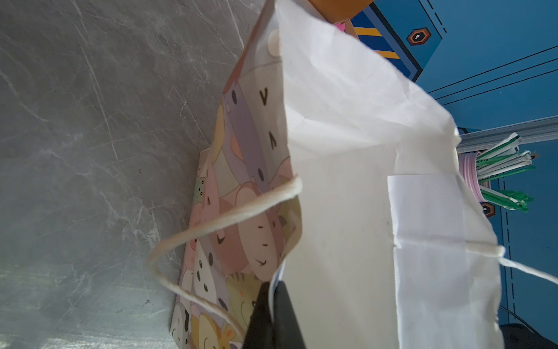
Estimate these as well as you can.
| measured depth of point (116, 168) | 244 mm |
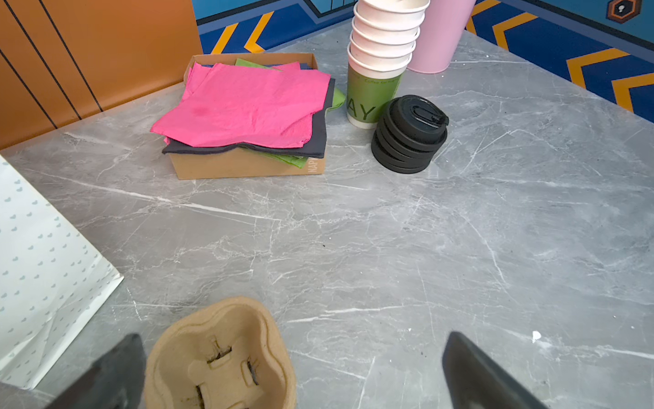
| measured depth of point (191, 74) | 458 mm |
